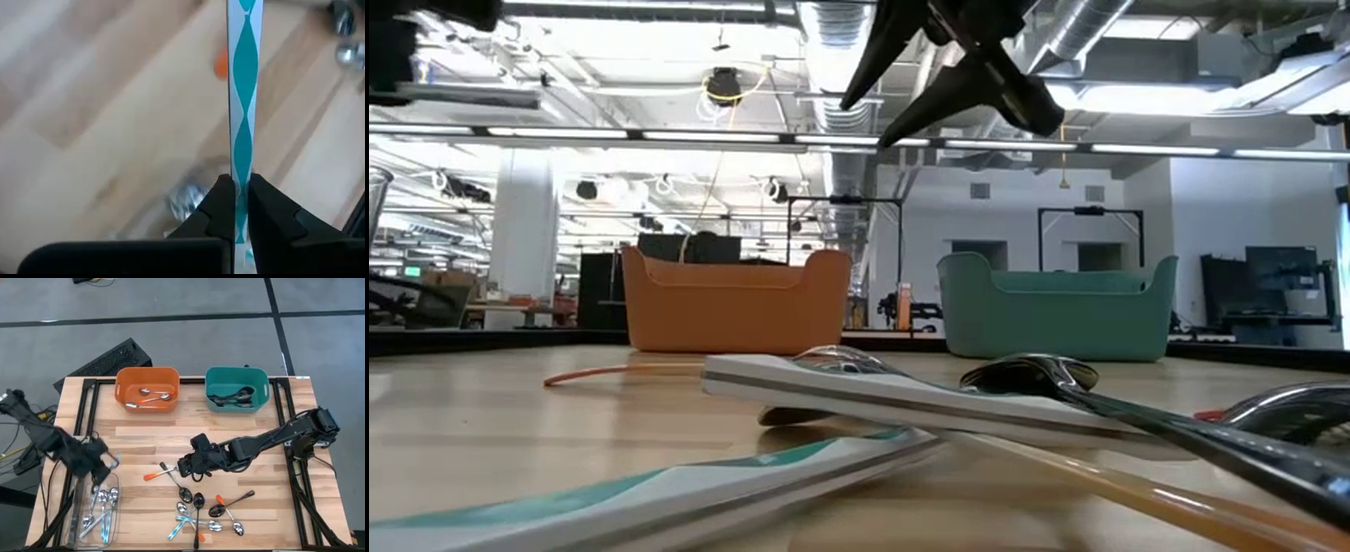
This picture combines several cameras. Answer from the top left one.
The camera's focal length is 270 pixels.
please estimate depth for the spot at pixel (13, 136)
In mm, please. 222mm
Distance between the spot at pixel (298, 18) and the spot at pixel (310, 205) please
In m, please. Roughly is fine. 0.23m
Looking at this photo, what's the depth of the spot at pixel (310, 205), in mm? 315mm
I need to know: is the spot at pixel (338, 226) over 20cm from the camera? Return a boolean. True
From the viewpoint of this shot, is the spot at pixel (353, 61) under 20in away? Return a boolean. True
